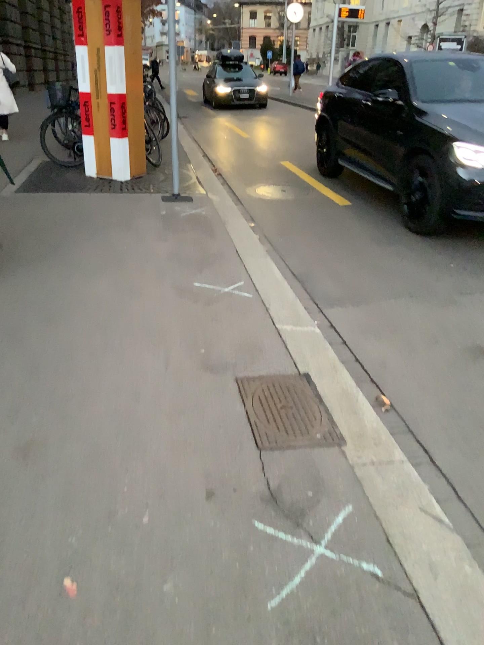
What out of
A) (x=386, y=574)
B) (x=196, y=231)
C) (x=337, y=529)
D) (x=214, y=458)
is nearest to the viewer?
(x=386, y=574)

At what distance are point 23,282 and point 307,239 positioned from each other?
2.47 meters

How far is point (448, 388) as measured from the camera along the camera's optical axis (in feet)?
8.87

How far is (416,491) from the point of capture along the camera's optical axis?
1.94 metres

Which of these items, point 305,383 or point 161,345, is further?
point 161,345

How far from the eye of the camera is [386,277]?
4113 mm

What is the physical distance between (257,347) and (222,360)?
23 cm

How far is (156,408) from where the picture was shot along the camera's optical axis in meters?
2.31

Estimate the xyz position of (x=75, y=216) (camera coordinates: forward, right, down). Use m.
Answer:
(4.94, -1.53, -0.91)

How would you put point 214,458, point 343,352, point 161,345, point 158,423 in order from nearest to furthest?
point 214,458 → point 158,423 → point 161,345 → point 343,352

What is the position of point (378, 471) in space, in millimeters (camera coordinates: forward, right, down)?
(2010, 516, 586)

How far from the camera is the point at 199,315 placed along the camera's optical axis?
316 cm

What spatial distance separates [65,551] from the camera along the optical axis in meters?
1.61

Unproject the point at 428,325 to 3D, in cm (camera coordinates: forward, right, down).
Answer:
(338, 118, 6)

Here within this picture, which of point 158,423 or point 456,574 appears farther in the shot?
point 158,423

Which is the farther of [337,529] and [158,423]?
[158,423]

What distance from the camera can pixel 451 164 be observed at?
4.74 meters

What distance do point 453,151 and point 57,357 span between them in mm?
3855

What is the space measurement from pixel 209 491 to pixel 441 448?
105 centimetres

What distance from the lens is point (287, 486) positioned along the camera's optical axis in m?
1.91

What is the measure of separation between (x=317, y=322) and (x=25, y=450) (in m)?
1.92

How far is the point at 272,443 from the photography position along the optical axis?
2.13 m

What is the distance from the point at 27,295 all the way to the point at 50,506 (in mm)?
1871
